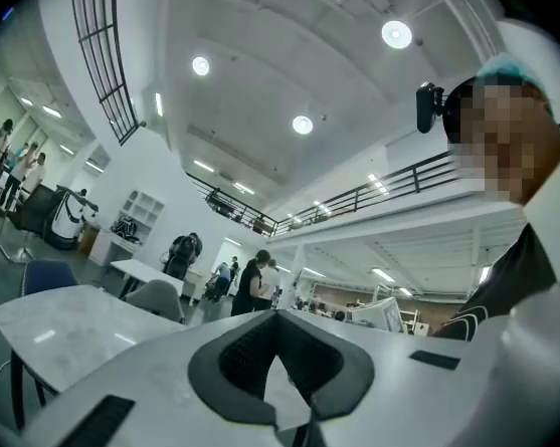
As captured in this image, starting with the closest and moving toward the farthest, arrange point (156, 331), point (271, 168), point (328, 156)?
point (156, 331), point (328, 156), point (271, 168)

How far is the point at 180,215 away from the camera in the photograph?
131.36 inches

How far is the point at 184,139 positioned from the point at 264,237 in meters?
6.481

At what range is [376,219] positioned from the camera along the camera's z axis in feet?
7.566

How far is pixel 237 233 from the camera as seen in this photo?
563.4 cm

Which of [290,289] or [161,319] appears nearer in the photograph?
[161,319]

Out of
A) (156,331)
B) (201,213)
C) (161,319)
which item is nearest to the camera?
(156,331)

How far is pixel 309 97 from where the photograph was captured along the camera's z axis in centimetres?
373.6

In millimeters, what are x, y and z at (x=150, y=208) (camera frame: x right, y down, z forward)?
(-3038, -413, 2909)

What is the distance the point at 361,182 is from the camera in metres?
5.527

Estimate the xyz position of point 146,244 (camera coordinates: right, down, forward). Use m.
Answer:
(-3.017, 0.425, 2.718)

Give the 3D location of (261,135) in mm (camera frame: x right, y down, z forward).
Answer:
(-674, -3453, 5494)

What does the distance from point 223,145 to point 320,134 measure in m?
4.332

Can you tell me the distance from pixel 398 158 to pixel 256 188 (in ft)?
23.008

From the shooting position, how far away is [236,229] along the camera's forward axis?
5633 millimetres

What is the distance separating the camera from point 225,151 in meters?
6.524

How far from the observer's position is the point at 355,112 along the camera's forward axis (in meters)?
3.556

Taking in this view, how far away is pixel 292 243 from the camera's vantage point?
4.332 meters

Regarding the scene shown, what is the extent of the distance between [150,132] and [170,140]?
2.796m

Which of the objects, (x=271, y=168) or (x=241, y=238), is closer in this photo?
(x=241, y=238)

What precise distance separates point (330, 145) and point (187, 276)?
576.3 centimetres

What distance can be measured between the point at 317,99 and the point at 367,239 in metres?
4.042

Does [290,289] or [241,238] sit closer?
[290,289]
